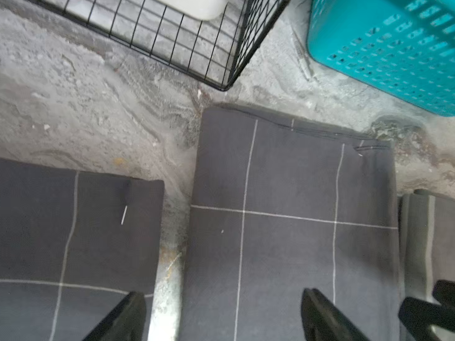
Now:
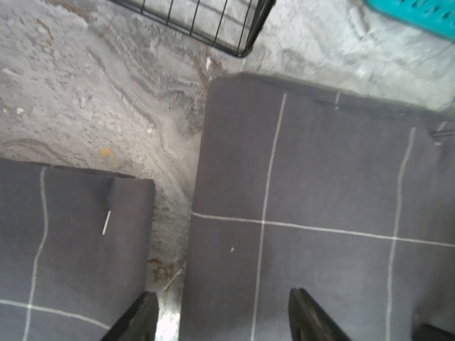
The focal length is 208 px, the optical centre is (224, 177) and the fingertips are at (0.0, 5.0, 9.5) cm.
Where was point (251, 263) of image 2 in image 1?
[235, 242]
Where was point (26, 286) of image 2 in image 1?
[58, 267]
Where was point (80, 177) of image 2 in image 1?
[106, 179]
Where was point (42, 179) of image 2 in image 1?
[76, 181]
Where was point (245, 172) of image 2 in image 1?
[229, 176]
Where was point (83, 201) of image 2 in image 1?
[107, 198]
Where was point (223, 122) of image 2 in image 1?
[211, 138]
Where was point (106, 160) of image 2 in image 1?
[119, 167]
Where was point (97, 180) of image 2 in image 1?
[118, 181]
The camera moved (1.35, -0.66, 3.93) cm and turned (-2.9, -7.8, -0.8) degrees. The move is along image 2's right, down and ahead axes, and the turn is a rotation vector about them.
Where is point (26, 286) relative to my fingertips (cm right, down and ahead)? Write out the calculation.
Match in image 1: (58, 267)
Lens distortion: small
Without the rotation = (58, 267) rotated by (2.9, 7.8, 0.8) degrees = (102, 246)
Disparity in x = 102 - 26 = 76 px
Pixels from centre = 102 - 224 = -122 px
Depth = (focal length * move right - pixels from centre * move ahead) / disparity = (208 * 1.35 - (-122) * 3.93) / 76 = (280.8 - (-479.46)) / 76 = 760.26 / 76 = 10.0 cm
Right of the camera ~ -9.6 cm
Down from the camera ~ 4.9 cm
Offset = (right, down, depth) - fingertips = (-9.6, 4.9, 10.0) - (0.0, 5.0, 9.5) = (-9.6, -0.1, 0.5) cm
Is that point where the fingertips would close? no
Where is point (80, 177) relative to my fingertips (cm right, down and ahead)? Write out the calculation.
Match in image 1: (106, 179)
Lens distortion: small
Without the rotation = (106, 179) rotated by (2.9, 7.8, 0.8) degrees = (141, 167)
Disparity in x = 141 - 80 = 61 px
Pixels from centre = 141 - 224 = -83 px
Depth = (focal length * move right - pixels from centre * move ahead) / disparity = (208 * 1.35 - (-83) * 3.93) / 61 = (280.8 - (-326.19)) / 61 = 606.99 / 61 = 10.0 cm
Right of the camera = (x - centre x) * depth / focal length = (80 - 224) * 10.0 / 208 = -6.9 cm
Down from the camera = (y - centre y) * depth / focal length = (177 - 177) * 10.0 / 208 = 0.0 cm
Offset = (right, down, depth) - fingertips = (-6.9, 0.0, 10.0) - (0.0, 5.0, 9.5) = (-6.9, -5.0, 0.5) cm
Is that point where the fingertips would close? no
